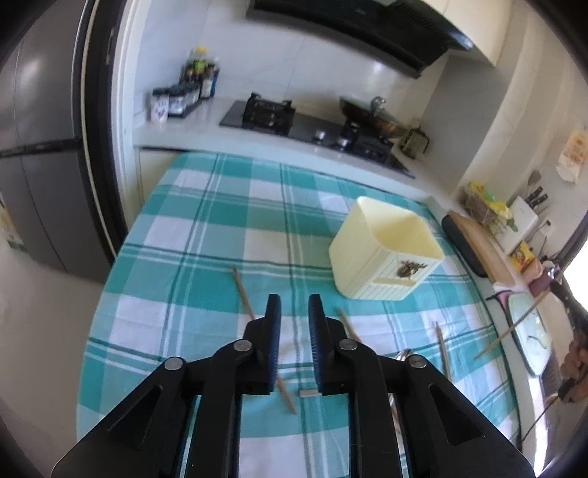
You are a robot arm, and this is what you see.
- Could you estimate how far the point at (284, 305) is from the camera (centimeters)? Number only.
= 32.6
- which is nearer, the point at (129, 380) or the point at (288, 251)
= point at (129, 380)
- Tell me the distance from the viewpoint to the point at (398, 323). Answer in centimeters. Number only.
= 35.7
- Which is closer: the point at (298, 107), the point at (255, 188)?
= point at (255, 188)
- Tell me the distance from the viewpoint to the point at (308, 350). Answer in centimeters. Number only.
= 28.4
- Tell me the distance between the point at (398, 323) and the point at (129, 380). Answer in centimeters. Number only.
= 42.1
